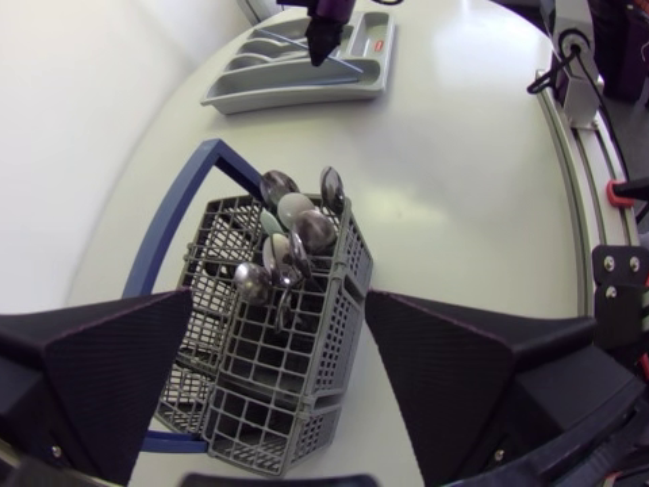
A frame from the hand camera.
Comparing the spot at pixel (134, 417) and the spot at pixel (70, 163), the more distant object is the spot at pixel (70, 163).
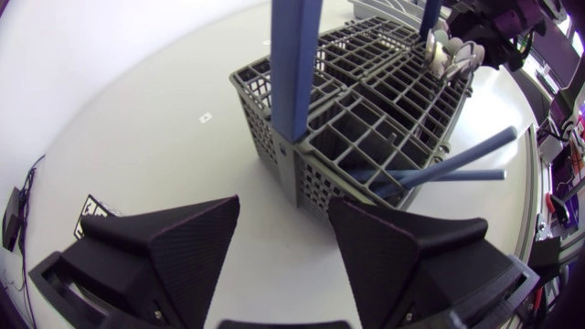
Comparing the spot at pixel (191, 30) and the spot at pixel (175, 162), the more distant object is the spot at pixel (191, 30).
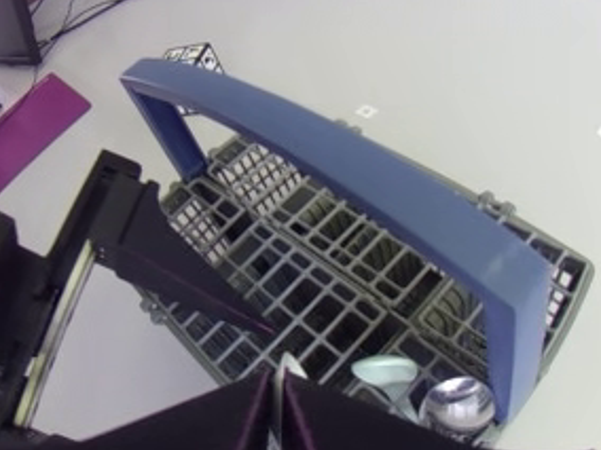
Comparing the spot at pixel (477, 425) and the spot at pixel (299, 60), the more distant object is the spot at pixel (299, 60).
